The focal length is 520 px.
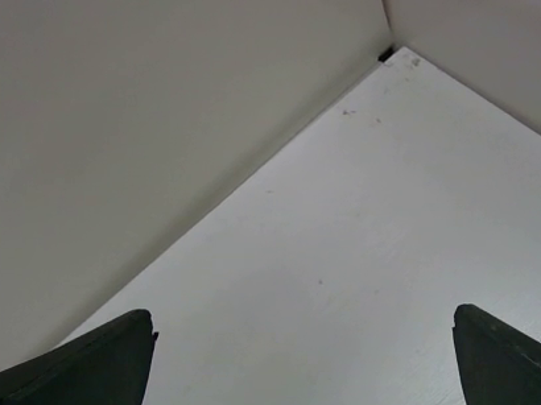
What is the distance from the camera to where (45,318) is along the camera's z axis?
60.1 centimetres

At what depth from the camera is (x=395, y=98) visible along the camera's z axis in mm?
605

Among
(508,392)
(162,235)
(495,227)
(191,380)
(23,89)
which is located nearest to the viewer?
(508,392)

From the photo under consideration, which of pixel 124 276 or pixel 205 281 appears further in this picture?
pixel 124 276

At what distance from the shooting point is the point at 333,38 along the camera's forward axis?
59.0cm

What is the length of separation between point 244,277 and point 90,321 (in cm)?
20.4

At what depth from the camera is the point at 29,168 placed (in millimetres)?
486

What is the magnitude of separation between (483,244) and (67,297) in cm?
45.1

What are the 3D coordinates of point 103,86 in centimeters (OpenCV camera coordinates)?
(-14.4, -10.0, 47.9)

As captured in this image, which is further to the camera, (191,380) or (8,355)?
(8,355)

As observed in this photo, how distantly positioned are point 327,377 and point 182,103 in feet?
0.99

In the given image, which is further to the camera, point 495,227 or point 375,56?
point 375,56

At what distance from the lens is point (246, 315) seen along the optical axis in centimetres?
54.1

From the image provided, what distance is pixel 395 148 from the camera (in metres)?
0.57

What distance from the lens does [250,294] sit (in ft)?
1.81

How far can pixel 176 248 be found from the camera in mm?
625

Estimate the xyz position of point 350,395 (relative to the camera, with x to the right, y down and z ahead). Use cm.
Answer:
(7.2, 17.5, 45.6)

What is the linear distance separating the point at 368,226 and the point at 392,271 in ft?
0.19

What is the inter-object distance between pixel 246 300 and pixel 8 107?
27.7cm

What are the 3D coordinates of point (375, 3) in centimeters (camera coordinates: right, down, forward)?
(11.7, -22.1, 59.1)

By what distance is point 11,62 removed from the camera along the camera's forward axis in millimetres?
427

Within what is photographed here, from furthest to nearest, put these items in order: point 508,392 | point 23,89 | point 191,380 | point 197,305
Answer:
point 197,305, point 191,380, point 23,89, point 508,392

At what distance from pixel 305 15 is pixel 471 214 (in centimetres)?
26.3
